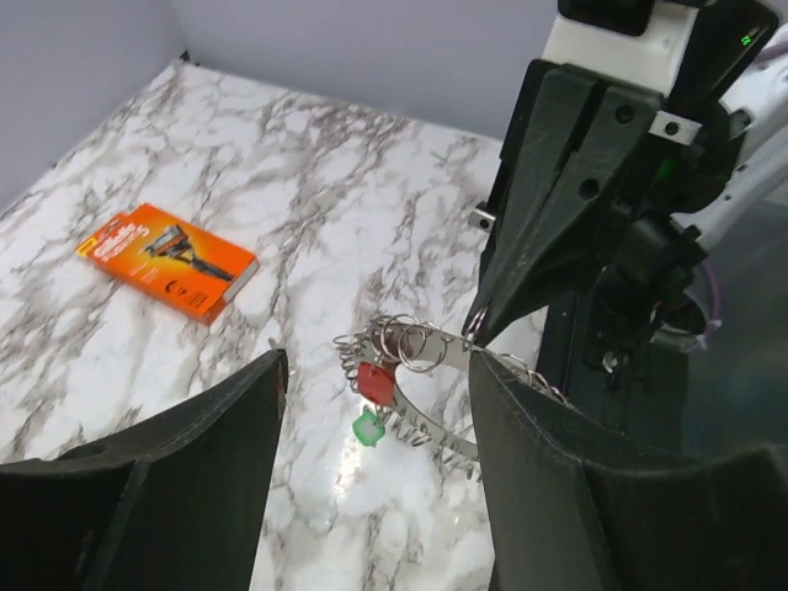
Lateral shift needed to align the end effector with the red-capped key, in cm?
Left: 0.3 cm
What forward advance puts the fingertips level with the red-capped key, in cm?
3.0 cm
